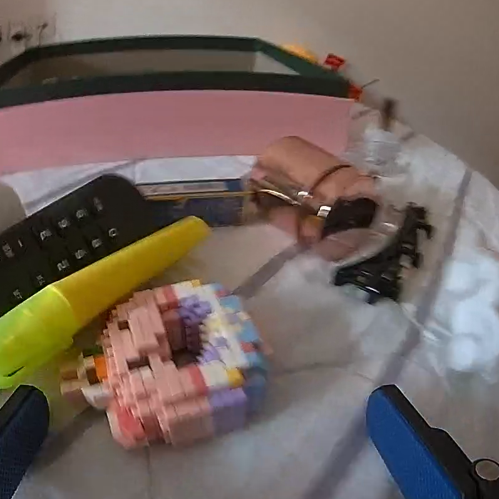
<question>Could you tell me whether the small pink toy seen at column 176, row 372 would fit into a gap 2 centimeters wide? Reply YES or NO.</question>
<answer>NO</answer>
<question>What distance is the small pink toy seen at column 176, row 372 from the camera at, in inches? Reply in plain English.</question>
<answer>From where the picture was taken, the small pink toy seen at column 176, row 372 is about 3.9 inches away.</answer>
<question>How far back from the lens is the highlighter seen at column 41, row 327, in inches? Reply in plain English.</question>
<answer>Looking through the camera, the highlighter seen at column 41, row 327 is about 4.1 inches away.</answer>
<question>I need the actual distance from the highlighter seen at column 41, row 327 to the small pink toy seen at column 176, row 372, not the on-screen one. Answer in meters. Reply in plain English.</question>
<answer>The Euclidean distance from the highlighter seen at column 41, row 327 to the small pink toy seen at column 176, row 372 measures 0.041 meters.</answer>
